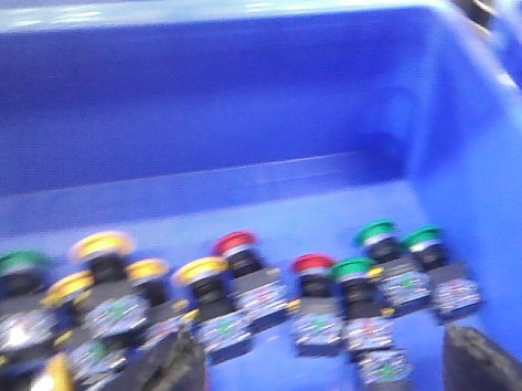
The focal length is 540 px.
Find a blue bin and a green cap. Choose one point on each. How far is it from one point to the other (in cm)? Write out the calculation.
Blue bin: pixel (178, 124), depth ≈ 44.8 cm
Green cap: pixel (381, 226), depth ≈ 45.5 cm
Gap across the image ≈ 18.8 cm
Depth gap = 45.5 − 44.8 = 0.7 cm
Straight-line distance = √(gap across the image² + depth gap²) = √(18.8² + 0.7²) = 18.8 cm
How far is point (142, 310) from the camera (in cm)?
36.3
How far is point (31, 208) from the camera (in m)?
0.457
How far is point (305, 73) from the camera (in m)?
0.441
